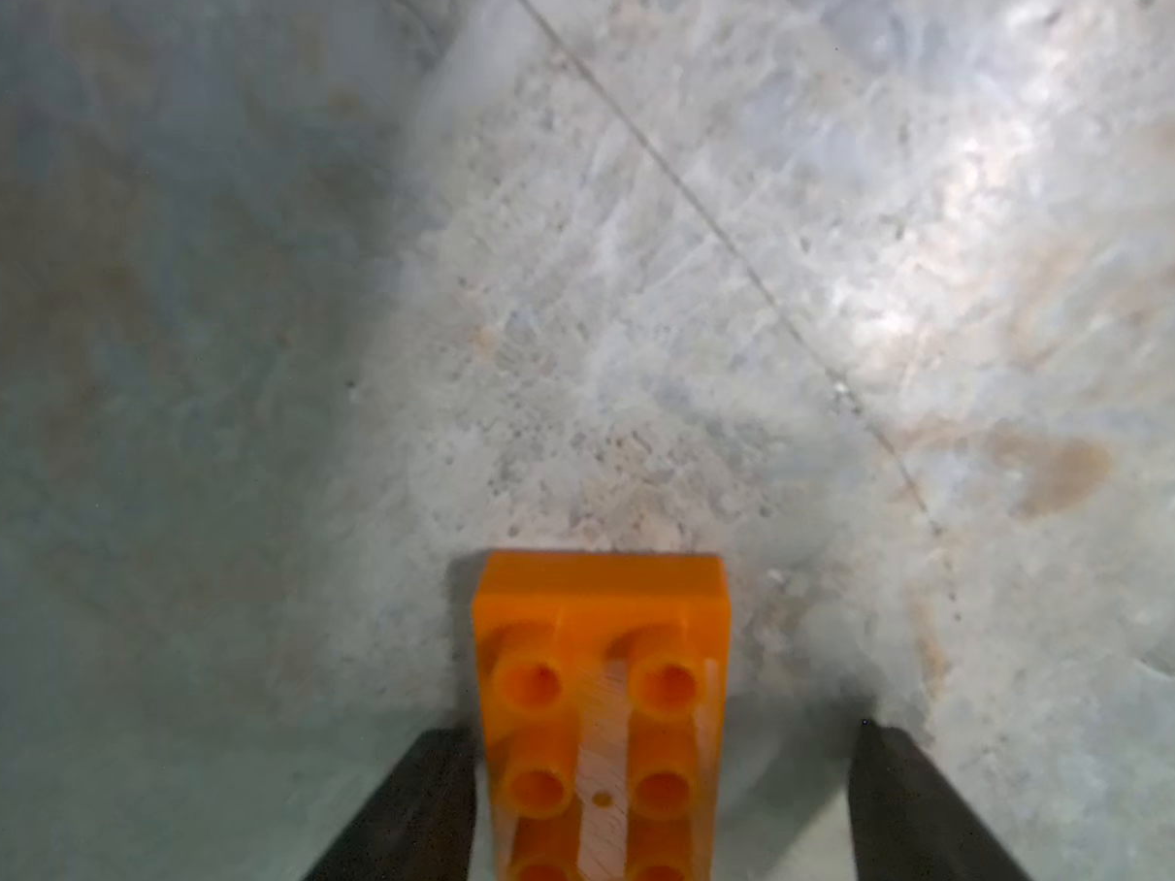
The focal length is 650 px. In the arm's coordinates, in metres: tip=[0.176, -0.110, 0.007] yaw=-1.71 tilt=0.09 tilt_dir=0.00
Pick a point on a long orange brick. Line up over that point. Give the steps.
Long orange brick: at (601, 754)
Where the gripper would land: (658, 758)
Offset right in the picture ≈ -0.007 m
Offset up in the picture ≈ 0.009 m
Picture right, in the arm's axes = (cos(yaw), sin(yaw)) = (cos(-1.71), sin(-1.71)) = (-0.139, -0.990)
Picture up, in the arm's axes = (-sin(yaw), cos(yaw)) = (0.990, -0.139)
Move = offset right * picture right + offset up * picture up = -0.007 * (-0.139, -0.990) + 0.009 * (0.990, -0.139) = (0.010, 0.006) m
Target = tip + move = (0.176, -0.110) + (0.010, 0.006) = (0.186, -0.104) m
Distance to move = sqrt(0.010^2 + 0.006^2) = 0.012 m
Already lined up (within 0.02 m)? 0.012 < 0.02, so yes
